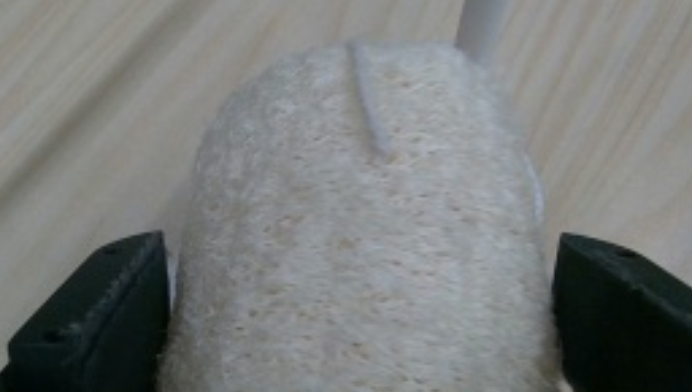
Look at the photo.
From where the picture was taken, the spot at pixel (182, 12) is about 18.6 cm away.
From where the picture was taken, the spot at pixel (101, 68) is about 17.6 cm away.
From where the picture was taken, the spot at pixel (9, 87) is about 17.3 cm away.
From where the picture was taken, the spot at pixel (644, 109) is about 16.9 cm away.
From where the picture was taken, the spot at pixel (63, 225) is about 15.2 cm away.
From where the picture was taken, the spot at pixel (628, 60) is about 17.7 cm away.
